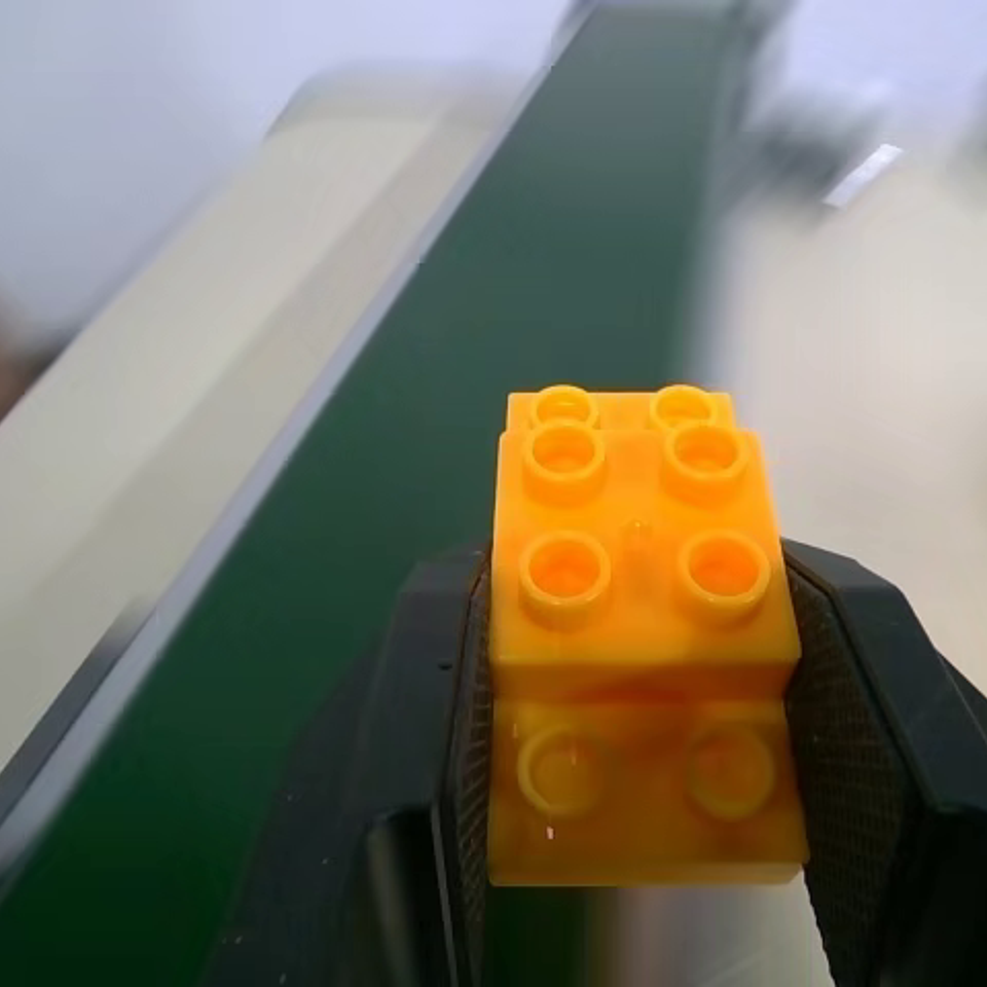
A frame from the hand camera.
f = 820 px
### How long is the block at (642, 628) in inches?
2.3 in

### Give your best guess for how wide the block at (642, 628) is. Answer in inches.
1.2 in

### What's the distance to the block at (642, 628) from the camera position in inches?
3.2 in

